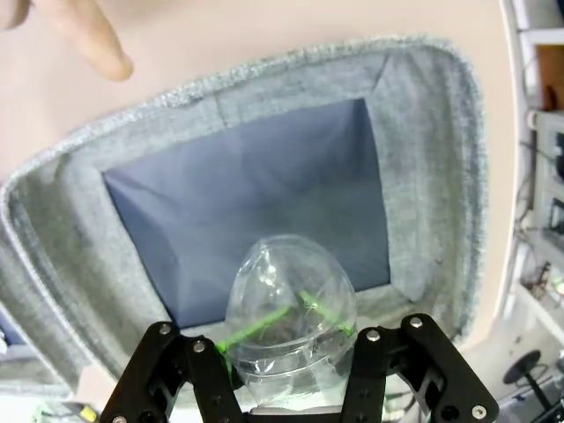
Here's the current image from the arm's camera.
Input: Compute the depth of pixel (505, 260) in camera coordinates. Use cm.
Output: 27.9 centimetres
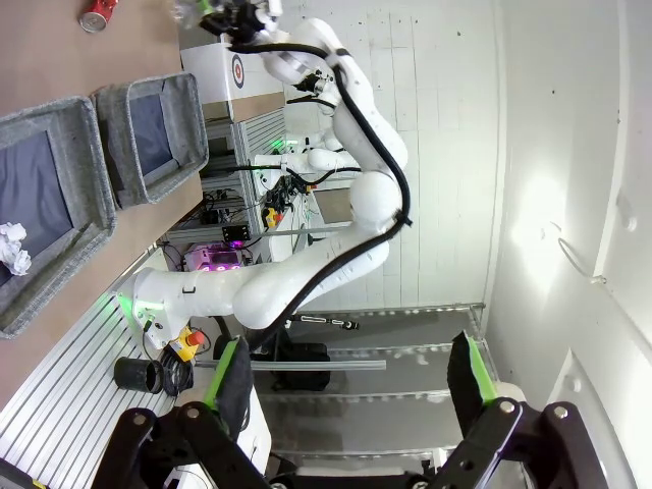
Input: Compute the depth of pixel (531, 103) in camera coordinates. Use cm.
Output: 245.8 centimetres
